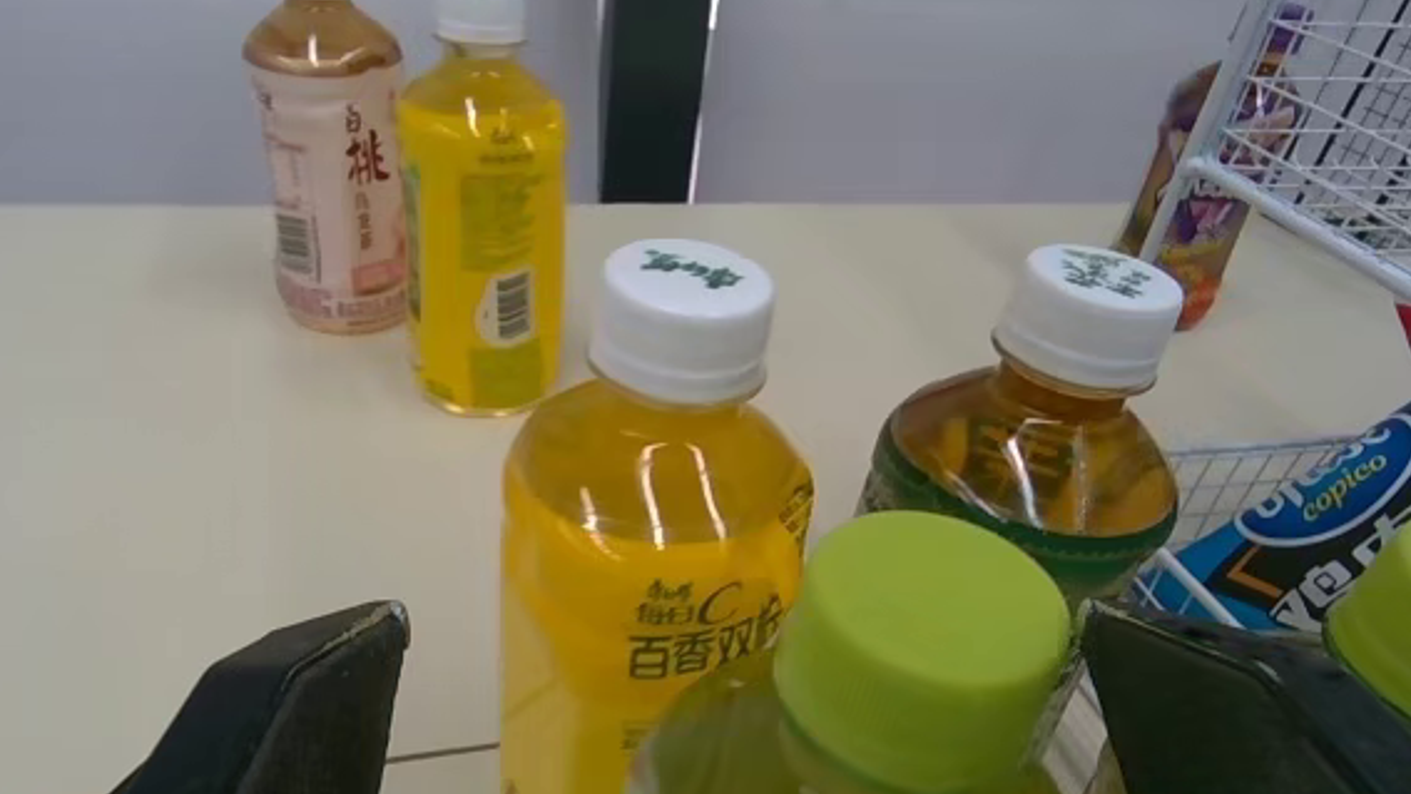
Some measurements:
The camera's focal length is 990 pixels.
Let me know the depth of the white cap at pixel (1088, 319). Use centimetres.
approximately 17.6 centimetres
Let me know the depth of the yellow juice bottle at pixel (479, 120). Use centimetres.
approximately 33.6 centimetres
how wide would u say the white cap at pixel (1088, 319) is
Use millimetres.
approximately 29 millimetres
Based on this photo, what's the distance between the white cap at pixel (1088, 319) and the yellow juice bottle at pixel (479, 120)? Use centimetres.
approximately 23.7 centimetres
